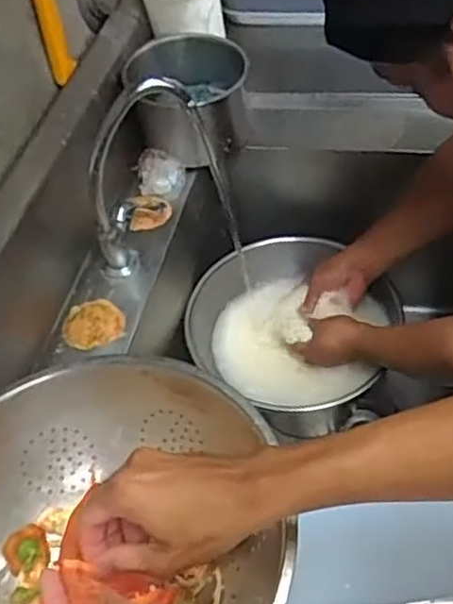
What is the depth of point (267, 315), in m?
0.943
